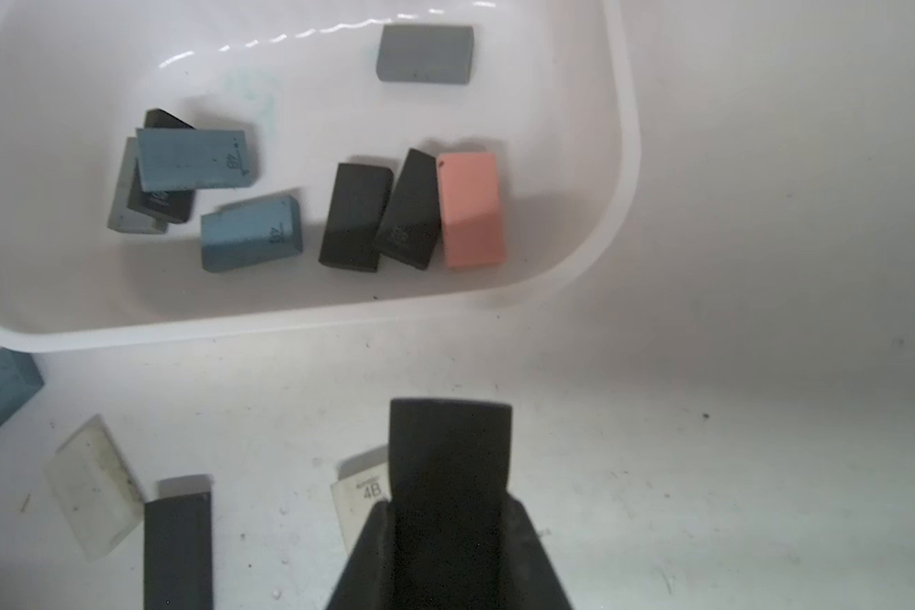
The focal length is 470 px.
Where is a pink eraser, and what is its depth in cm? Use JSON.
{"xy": [465, 172], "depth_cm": 19.9}
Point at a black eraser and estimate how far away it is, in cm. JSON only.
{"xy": [363, 183], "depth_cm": 21.1}
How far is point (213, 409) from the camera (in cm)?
21.1
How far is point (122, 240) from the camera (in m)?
0.23
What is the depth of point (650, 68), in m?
0.22
